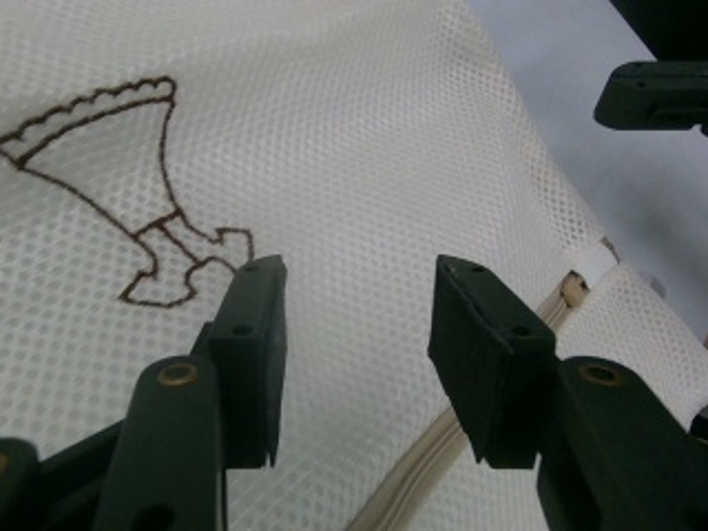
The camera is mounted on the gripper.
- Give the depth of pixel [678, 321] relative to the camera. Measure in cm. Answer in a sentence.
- The camera is 24.3 cm from pixel [678, 321].
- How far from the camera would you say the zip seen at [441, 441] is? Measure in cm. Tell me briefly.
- Somewhere near 16.3 cm.
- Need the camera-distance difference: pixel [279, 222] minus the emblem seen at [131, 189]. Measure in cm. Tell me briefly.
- Just about 2.6 cm.
